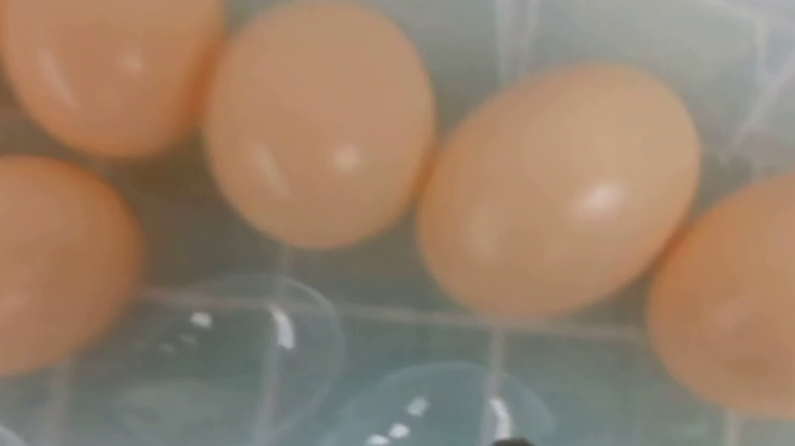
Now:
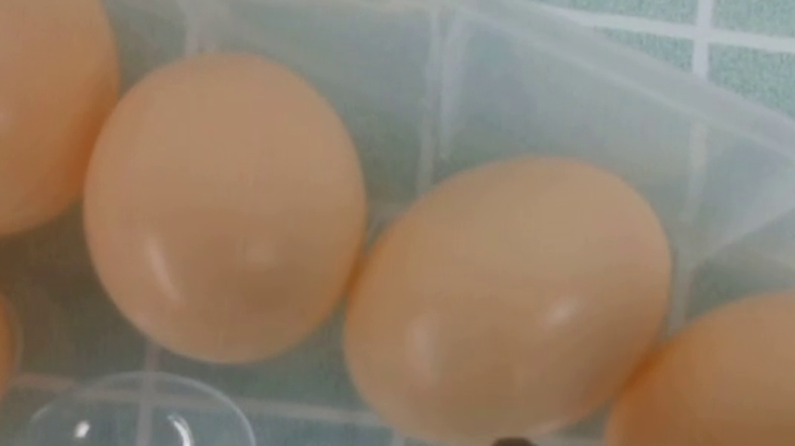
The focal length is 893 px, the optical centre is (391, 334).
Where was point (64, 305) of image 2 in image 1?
[182, 215]
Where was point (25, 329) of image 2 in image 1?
[151, 236]
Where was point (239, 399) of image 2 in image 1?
[329, 289]
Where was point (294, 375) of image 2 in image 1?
[375, 268]
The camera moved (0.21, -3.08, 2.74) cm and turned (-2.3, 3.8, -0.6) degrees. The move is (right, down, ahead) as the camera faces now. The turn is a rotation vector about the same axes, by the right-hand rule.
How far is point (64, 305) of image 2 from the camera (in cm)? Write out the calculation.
In image 1: (182, 215)
Lens distortion: small
With the camera's turn undone = (182, 215) rotated by (2.3, -3.8, 0.6) degrees = (118, 173)
Disparity in y = 173 − 305 = -132 px
Pixels from centre = 173 − 334 = -161 px
Depth = (focal length × move down − pixels from centre × move ahead) ÷ disparity = (893 × (-3.08) − (-161) × 2.74) ÷ (-132) = (-2750.44 − (-441.14)) ÷ (-132) = -2309.3 ÷ (-132) = 17.5 cm
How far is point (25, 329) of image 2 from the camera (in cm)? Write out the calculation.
In image 1: (151, 236)
Lens distortion: small
With the camera's turn undone = (151, 236) rotated by (2.3, -3.8, 0.6) degrees = (86, 194)
Disparity in y = 194 − 329 = -135 px
Pixels from centre = 194 − 334 = -140 px
Depth = (focal length × move down − pixels from centre × move ahead) ÷ disparity = (893 × (-3.08) − (-140) × 2.74) ÷ (-135) = (-2750.44 − (-383.6)) ÷ (-135) = -2366.84 ÷ (-135) = 17.5 cm
